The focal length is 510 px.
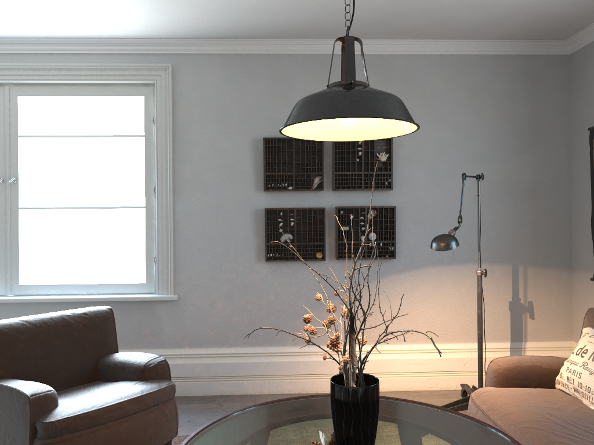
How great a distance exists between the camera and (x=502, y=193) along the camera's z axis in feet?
13.4

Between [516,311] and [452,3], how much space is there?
2389 millimetres

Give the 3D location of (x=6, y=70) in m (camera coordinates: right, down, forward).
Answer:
(-2.22, -1.13, 3.93)

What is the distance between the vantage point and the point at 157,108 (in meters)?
3.98

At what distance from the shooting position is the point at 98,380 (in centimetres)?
316

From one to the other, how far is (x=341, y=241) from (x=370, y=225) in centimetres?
27

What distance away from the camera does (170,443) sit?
2860mm

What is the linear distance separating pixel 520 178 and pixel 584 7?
129 cm

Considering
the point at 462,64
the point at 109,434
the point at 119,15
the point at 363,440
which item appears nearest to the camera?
the point at 363,440

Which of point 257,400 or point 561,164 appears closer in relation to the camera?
point 257,400

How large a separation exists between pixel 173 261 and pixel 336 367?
4.94 ft

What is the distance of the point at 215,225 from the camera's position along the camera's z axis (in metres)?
4.01

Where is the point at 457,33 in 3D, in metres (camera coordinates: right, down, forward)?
(1.21, -1.40, 3.88)

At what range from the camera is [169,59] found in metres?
4.00

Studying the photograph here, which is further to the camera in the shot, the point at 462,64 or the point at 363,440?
the point at 462,64

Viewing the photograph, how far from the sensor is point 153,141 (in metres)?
4.04

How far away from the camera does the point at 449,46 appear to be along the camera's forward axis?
4.04m

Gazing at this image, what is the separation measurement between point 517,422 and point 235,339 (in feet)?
7.32

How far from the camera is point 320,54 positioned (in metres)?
4.04

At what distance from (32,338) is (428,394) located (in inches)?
110

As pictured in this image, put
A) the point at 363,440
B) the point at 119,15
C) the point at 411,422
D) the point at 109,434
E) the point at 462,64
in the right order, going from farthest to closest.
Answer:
the point at 462,64 > the point at 119,15 > the point at 109,434 > the point at 411,422 > the point at 363,440

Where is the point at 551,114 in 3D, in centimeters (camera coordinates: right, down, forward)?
(204, -84, 411)

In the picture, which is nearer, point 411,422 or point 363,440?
point 363,440
